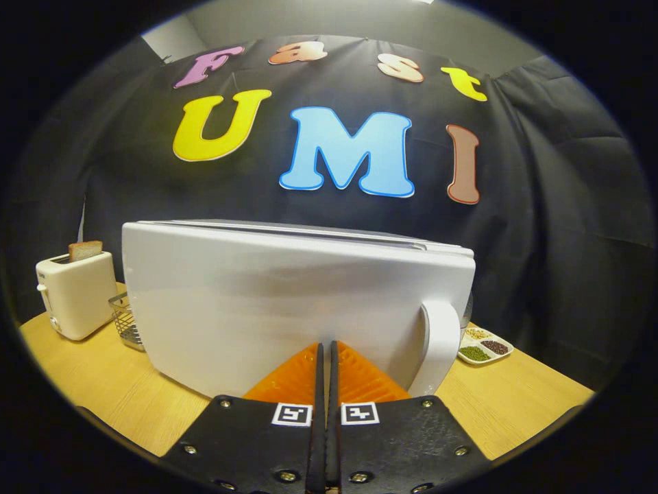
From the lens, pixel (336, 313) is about 13.7 cm away.
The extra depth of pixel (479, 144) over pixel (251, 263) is 42.6 cm.
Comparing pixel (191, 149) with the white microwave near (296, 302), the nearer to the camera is the white microwave near (296, 302).
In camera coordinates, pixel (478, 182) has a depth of 57.5 cm.
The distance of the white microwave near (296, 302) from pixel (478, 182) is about 72.0 cm.
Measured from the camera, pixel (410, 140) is 54.3 cm away.
